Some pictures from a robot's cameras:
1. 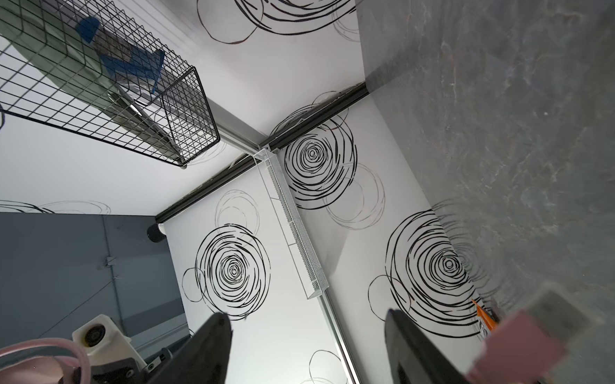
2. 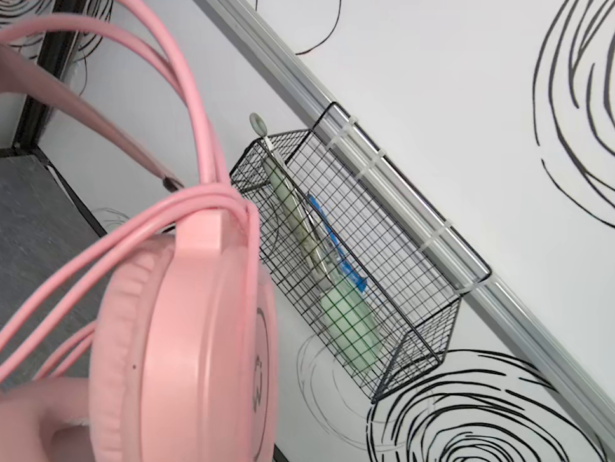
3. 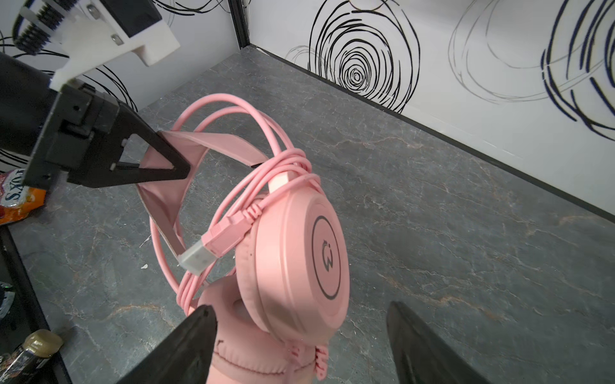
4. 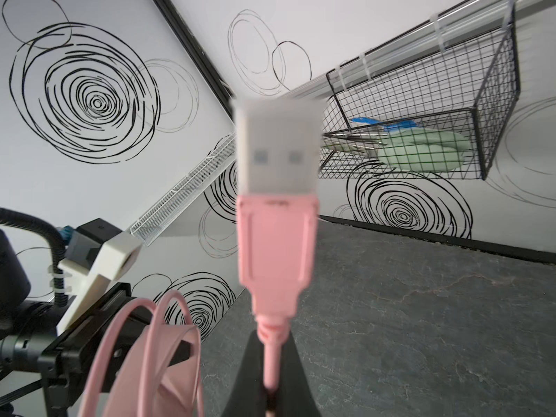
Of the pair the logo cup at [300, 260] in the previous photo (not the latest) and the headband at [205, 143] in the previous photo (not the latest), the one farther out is the headband.
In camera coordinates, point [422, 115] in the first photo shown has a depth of 36.7 centimeters.
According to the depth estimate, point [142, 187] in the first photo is 75.6 centimeters from the camera.
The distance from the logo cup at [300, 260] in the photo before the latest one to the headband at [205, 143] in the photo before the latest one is 12.7 centimeters.
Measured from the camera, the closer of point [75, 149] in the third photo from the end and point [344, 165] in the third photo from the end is point [344, 165] in the third photo from the end.
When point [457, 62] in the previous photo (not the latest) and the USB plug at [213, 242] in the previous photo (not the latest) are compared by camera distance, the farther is point [457, 62] in the previous photo (not the latest).
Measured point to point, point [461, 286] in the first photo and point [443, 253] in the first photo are 8.7 centimeters apart.
